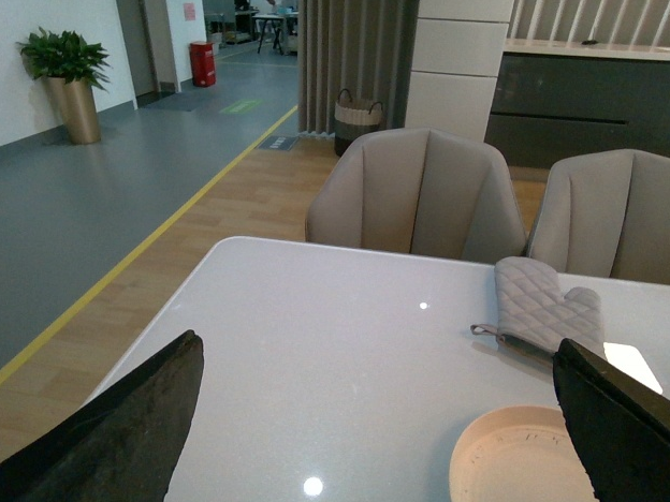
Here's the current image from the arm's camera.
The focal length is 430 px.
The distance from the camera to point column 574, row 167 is 0.859 m.
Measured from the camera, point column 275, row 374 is 0.552 m away.
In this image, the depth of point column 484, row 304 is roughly 0.694 m.
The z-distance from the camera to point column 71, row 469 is 0.060 m.
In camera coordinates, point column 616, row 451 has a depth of 0.079 m.
